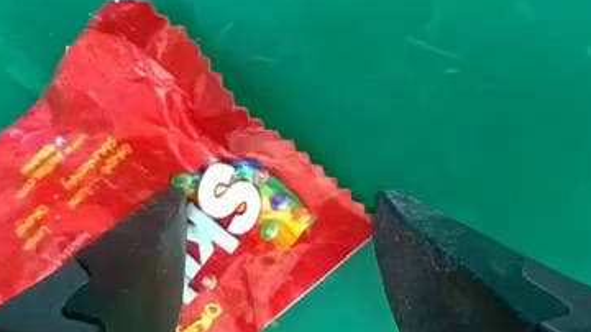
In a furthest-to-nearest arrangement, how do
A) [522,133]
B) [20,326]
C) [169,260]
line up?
[522,133]
[169,260]
[20,326]

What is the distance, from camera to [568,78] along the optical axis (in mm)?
104

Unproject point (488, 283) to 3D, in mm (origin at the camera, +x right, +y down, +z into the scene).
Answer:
(24, 15, 71)

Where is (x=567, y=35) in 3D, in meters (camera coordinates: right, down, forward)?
(0.050, -0.024, 0.102)

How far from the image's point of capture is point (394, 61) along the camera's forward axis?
0.107 metres

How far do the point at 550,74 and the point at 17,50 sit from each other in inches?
4.43

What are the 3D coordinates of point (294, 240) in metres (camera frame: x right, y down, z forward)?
(0.000, 0.015, 0.110)

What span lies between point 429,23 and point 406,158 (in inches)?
1.07

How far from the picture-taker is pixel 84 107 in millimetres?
108

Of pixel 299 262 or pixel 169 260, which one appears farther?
pixel 299 262

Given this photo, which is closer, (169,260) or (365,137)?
(169,260)

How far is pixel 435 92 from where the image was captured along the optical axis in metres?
0.108

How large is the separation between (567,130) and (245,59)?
64mm

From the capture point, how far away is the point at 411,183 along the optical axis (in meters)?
0.113

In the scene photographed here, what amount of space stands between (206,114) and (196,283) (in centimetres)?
3.5

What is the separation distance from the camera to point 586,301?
6.8 centimetres

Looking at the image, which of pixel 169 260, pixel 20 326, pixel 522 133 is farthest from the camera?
pixel 522 133

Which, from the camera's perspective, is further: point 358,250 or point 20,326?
point 358,250

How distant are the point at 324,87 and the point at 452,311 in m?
0.050

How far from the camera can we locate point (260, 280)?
0.366 ft

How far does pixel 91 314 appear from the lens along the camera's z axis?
2.37 inches

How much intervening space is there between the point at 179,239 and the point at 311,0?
0.053 metres

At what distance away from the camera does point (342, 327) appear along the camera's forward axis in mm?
124
